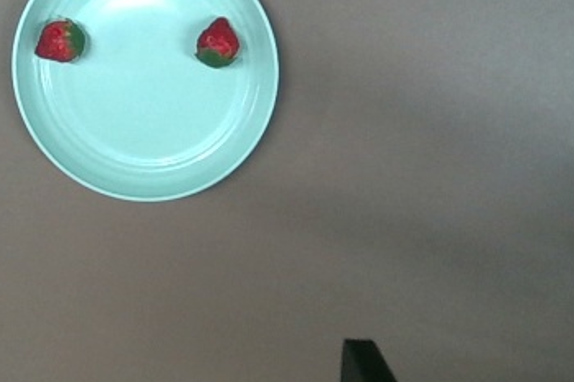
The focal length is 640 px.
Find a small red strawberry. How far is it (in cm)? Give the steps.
Pixel: (217, 45)
Endpoints: (203, 63), (232, 29)
Size in pixels = √((232 − 203)² + (63 − 29)²) = 45 px
Physical size ≈ 3.2 cm
Depth = focal length × physical size ÷ size in pixels = 640 × 3.2 ÷ 45 = 45.5 cm
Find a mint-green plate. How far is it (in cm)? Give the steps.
Pixel: (145, 123)
Endpoints: (13, 68), (277, 68)
Size in pixels = 277 − 13 = 264 px
Physical size ≈ 19.9 cm
Depth = focal length × physical size ÷ size in pixels = 640 × 19.9 ÷ 264 = 48.2 cm
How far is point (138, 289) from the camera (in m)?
0.54
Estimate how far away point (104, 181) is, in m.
0.50
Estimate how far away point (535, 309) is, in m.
0.54
